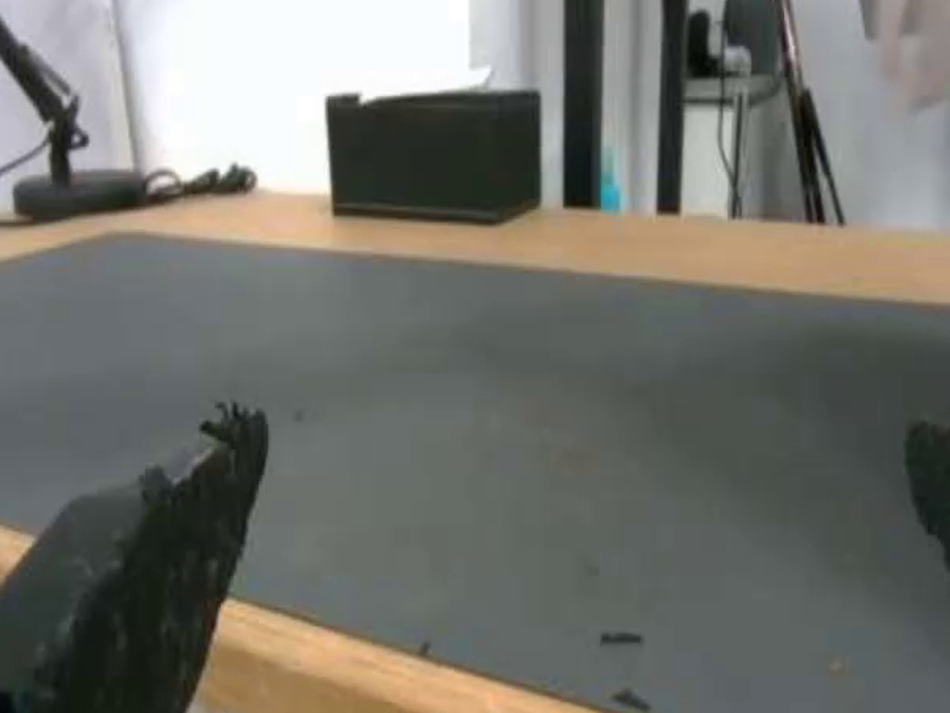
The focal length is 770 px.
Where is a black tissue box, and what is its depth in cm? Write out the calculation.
Position in the image: (426, 155)
Endpoints: (330, 157), (540, 157)
Size in pixels = 540 − 330 = 210 px
Actual size ≈ 22.6 cm
Depth = focal length × actual size / size in pixels = 770 × 22.6 / 210 = 82.9 cm
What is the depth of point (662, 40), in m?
1.427
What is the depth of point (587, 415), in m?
0.392
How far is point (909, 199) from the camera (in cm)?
287.3
